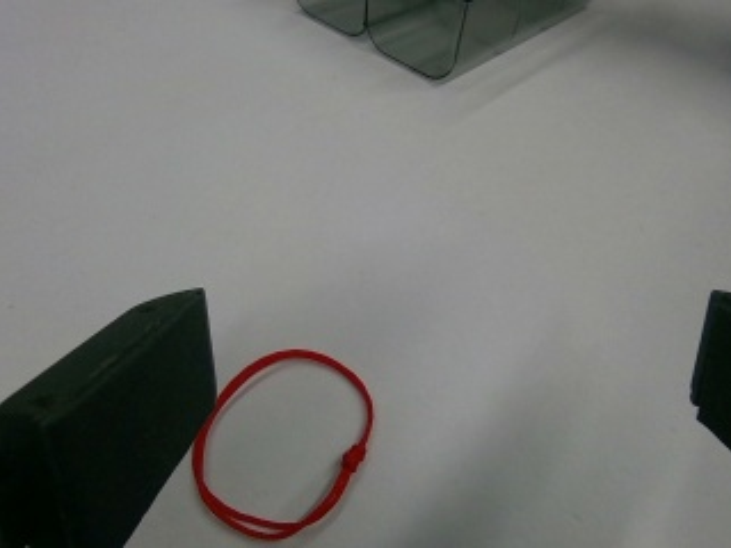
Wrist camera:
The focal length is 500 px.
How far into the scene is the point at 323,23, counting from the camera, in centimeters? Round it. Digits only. 30
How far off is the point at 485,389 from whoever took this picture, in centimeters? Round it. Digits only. 15
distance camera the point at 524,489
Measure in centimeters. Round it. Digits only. 13
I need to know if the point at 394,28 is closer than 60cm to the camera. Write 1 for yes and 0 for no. 1
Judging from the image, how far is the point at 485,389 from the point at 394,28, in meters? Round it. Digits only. 0.21
